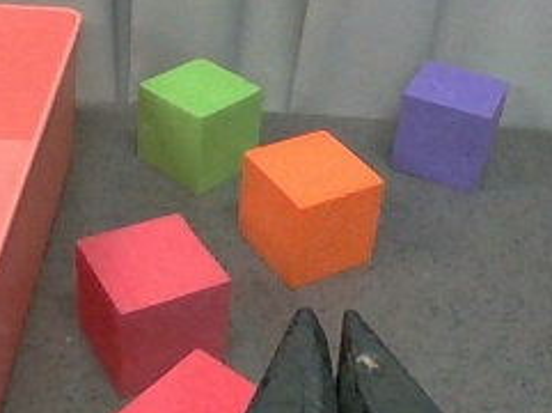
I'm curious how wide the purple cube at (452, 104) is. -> 6.4 centimeters
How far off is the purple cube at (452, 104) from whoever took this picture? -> 61.1 centimeters
